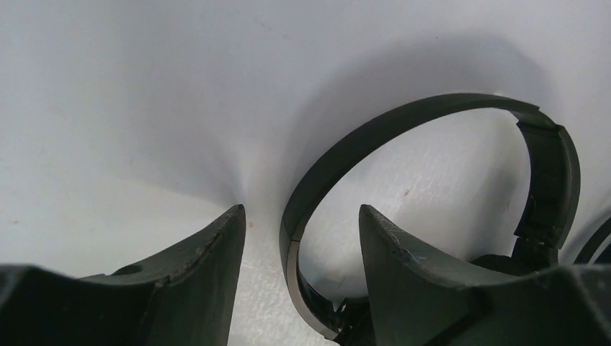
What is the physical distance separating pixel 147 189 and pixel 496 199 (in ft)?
0.640

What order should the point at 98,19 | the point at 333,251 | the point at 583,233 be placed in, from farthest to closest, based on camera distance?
the point at 583,233 > the point at 333,251 > the point at 98,19

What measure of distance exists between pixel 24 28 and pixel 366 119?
0.136 meters

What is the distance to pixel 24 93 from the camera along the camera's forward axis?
0.115 metres

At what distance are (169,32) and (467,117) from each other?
0.480ft

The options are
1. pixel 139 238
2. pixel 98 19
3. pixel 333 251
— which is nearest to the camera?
pixel 98 19

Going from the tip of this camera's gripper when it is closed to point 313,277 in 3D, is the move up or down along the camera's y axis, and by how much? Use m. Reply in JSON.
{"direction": "down", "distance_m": 0.043}

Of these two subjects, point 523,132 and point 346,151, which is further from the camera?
point 523,132

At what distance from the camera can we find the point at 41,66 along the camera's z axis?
0.113m

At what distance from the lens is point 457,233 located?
192 millimetres

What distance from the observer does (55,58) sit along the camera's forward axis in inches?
4.45

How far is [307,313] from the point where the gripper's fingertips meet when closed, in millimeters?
58

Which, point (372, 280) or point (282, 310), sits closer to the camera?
point (372, 280)

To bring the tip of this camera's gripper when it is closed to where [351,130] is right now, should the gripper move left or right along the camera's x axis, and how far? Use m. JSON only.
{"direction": "right", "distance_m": 0.024}

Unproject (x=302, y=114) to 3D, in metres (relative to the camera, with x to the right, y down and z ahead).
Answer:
(-0.002, -0.027, 0.142)

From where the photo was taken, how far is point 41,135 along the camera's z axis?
0.398ft

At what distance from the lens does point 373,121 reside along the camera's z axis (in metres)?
0.148

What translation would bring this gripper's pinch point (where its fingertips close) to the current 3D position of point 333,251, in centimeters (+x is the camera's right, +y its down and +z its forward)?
(1.7, 2.7, 2.6)

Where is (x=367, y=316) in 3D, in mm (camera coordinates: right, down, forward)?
(34, 80, 174)

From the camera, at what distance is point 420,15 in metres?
0.136

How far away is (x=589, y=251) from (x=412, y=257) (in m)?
0.218

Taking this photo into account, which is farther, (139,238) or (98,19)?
(139,238)

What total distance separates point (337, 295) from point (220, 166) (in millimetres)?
108

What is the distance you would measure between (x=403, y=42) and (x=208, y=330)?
0.448 ft

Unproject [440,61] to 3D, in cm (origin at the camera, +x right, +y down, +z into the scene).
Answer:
(6.3, -5.3, 14.7)

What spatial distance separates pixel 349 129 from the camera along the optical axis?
0.490 feet

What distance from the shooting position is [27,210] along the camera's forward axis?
0.131m
